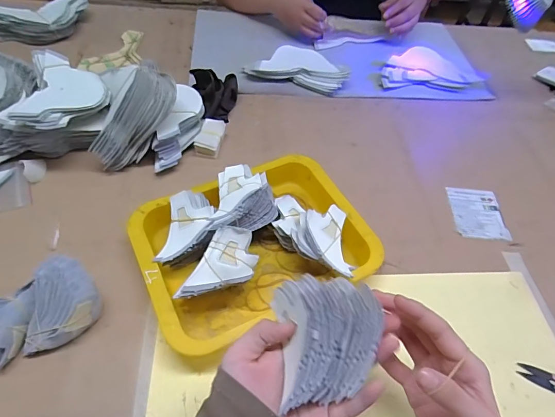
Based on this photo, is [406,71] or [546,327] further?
[406,71]

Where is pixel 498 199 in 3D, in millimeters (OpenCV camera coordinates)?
(319, -12, 542)

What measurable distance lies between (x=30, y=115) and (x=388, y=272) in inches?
18.35

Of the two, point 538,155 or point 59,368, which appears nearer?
point 59,368

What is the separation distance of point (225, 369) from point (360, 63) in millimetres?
613

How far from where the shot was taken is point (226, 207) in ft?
1.390

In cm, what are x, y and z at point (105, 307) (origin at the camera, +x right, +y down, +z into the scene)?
(-18.7, 10.8, 40.9)

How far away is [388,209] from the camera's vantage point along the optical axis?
52.4cm

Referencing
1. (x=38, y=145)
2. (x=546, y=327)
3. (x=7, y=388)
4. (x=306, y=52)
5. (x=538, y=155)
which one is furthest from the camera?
(x=306, y=52)

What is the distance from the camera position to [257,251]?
46.1 cm

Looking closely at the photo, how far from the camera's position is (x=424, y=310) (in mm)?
285

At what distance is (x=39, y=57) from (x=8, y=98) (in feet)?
0.269

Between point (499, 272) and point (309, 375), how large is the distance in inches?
12.93

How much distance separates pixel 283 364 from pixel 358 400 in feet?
0.194

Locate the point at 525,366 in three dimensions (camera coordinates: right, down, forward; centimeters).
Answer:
(26.6, 16.9, 40.2)

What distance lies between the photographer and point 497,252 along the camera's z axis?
0.490 meters

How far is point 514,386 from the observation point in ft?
1.269

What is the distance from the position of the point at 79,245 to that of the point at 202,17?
561 millimetres

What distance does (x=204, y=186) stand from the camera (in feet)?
1.509

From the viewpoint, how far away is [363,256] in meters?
0.443

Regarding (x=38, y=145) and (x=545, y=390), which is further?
(x=38, y=145)

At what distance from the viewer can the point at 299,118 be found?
2.062 feet

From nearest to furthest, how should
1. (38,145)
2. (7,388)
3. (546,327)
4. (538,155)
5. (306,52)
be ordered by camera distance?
(7,388) < (546,327) < (38,145) < (538,155) < (306,52)
